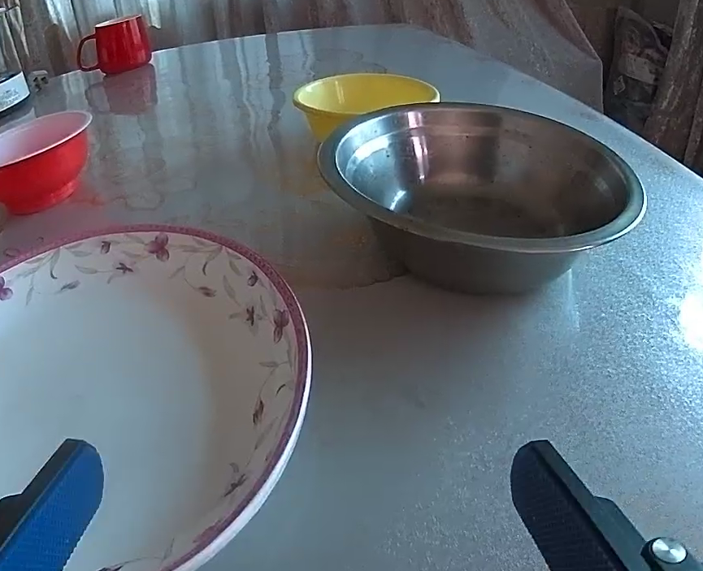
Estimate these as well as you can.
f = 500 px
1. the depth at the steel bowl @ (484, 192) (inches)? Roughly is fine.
It's 12 in away.
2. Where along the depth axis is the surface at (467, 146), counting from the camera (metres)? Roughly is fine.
Looks like 0.30 m.
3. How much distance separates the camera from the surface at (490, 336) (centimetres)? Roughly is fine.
Looks like 22 cm.
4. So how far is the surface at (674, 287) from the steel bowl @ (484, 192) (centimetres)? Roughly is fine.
They're about 13 cm apart.
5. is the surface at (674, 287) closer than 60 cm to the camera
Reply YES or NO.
YES
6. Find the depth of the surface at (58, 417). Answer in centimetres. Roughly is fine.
Estimated at 18 cm.
